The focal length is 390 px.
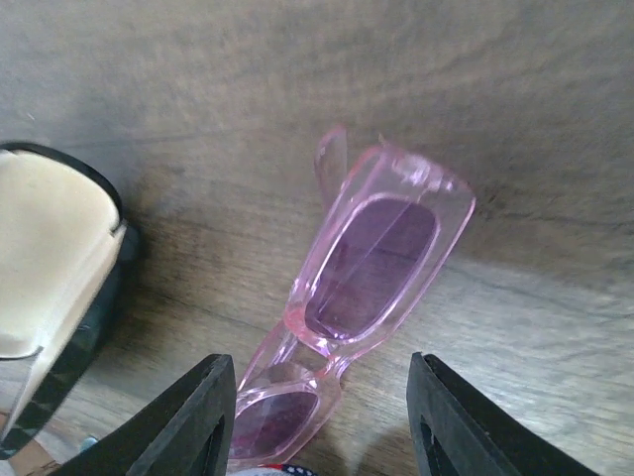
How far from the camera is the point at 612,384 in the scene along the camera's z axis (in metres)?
0.109

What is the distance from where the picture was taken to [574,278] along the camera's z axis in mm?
109

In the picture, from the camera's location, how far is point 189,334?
7.28 inches

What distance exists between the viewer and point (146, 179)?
180 mm

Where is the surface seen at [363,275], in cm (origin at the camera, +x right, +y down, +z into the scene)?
(1.7, 1.3, 13.8)

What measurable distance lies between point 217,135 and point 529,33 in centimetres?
11.2

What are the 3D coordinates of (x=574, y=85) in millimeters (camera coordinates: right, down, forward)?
(68, -40, 101)

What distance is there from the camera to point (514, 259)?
0.115 meters

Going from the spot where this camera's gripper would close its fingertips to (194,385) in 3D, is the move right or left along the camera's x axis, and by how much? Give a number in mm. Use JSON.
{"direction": "left", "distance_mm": 25}

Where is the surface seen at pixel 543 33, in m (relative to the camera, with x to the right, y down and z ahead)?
(0.061, -0.055, 0.102)

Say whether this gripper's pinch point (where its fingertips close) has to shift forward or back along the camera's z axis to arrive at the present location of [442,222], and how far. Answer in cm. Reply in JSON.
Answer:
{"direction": "forward", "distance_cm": 2.7}

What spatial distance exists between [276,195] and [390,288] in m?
0.055

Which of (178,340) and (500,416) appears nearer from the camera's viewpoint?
(500,416)

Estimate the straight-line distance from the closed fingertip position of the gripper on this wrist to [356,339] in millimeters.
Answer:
47

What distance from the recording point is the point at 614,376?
108 mm

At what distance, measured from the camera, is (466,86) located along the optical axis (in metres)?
0.112

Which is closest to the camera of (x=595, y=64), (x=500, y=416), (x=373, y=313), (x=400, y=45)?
(x=500, y=416)

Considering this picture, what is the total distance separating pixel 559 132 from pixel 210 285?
0.141m

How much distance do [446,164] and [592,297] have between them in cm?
5.6

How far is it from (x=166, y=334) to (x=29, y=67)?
16.1 centimetres

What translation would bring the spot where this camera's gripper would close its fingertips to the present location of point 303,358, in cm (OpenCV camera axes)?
(-0.6, 1.3, 5.7)

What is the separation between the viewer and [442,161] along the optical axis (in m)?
0.119

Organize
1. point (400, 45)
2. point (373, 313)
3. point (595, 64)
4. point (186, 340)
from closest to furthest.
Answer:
1. point (595, 64)
2. point (400, 45)
3. point (373, 313)
4. point (186, 340)

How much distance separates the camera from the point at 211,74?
153 millimetres

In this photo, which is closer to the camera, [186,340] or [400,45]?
[400,45]

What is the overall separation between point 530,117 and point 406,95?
0.036m

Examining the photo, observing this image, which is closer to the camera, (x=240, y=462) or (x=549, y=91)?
(x=549, y=91)
